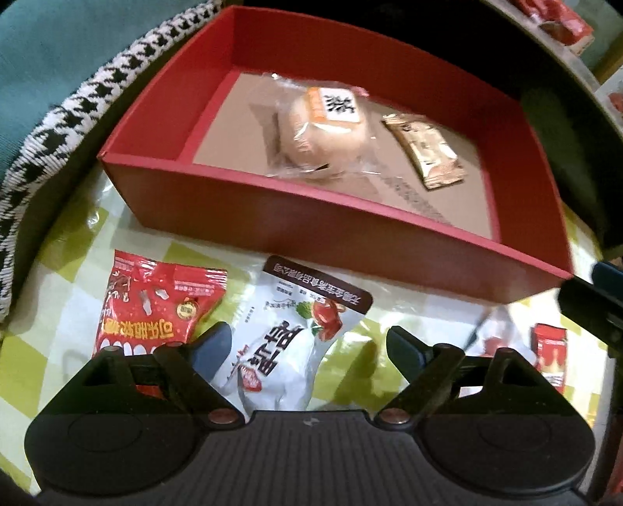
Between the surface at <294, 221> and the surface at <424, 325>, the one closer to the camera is the surface at <294, 221>.
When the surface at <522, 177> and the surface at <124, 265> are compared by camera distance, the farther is the surface at <522, 177>.
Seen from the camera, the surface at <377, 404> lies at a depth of 16.0 cm.
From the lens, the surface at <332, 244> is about 14.9 cm away.
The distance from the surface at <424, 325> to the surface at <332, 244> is 8.7 cm.
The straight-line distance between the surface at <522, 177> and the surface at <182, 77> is 27.4 cm.
